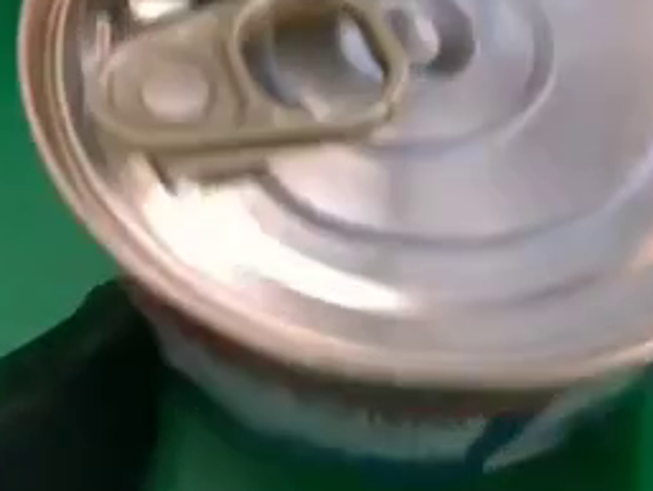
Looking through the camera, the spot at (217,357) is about 0.082 m away.
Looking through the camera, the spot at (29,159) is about 0.129 m away.
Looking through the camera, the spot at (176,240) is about 0.076 m away.
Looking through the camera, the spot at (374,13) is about 0.087 m away.
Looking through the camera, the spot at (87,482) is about 0.084 m away.
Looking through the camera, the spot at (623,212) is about 0.079 m away.
